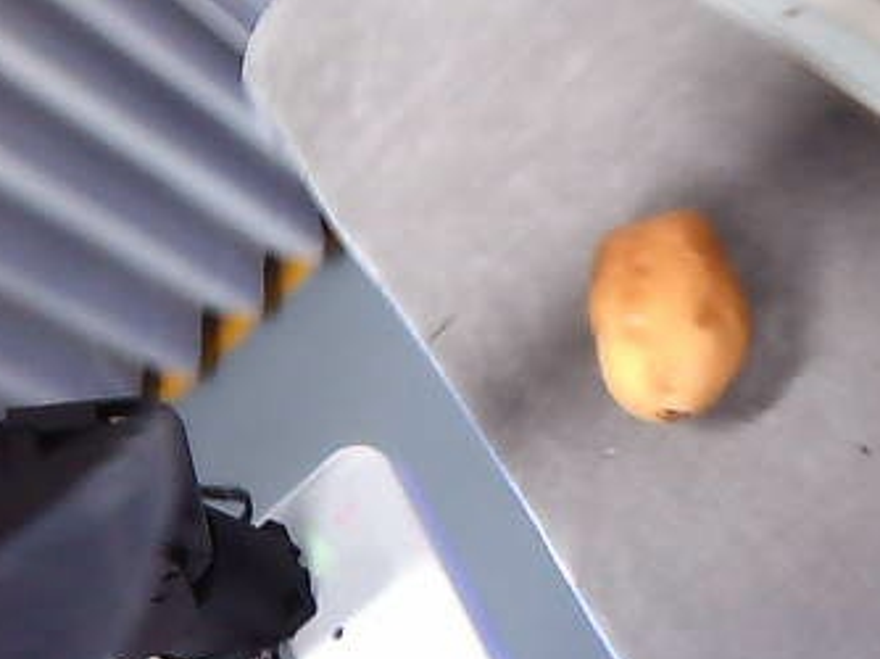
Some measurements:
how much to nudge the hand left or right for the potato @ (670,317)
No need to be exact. right by 3 cm
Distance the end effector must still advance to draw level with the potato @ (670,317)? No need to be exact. approx. 29 cm
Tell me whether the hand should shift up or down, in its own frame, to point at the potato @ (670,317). down
